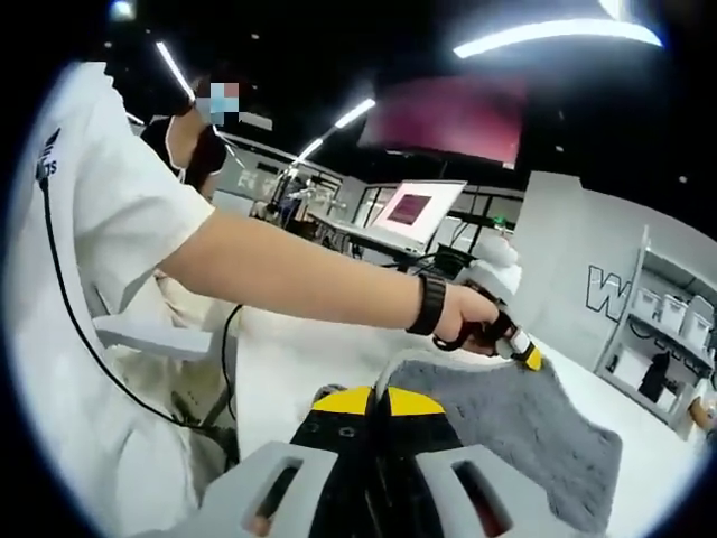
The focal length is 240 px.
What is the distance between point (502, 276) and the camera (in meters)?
0.25

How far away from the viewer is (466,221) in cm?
379.9

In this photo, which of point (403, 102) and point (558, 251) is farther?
point (558, 251)

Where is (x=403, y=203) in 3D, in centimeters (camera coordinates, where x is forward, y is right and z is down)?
(77.0, 11.6, -25.8)

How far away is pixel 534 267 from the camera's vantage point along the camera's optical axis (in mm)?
2240

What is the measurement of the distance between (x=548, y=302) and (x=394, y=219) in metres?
2.33

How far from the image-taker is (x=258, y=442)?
10.4 centimetres

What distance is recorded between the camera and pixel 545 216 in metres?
2.19

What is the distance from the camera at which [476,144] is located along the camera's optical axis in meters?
0.52

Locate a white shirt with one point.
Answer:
(101,279)

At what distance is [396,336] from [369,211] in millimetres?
5103

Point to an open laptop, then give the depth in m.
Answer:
(409, 213), 0.715 m

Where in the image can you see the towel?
[515, 420]

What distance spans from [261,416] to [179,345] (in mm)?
254

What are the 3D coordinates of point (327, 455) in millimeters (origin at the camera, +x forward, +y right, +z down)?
(56, -13, 53)

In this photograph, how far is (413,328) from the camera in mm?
236

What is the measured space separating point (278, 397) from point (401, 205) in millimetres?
736

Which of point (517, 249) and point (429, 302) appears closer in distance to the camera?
point (429, 302)

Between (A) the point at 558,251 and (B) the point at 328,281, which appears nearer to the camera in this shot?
(B) the point at 328,281

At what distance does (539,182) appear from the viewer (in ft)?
7.38
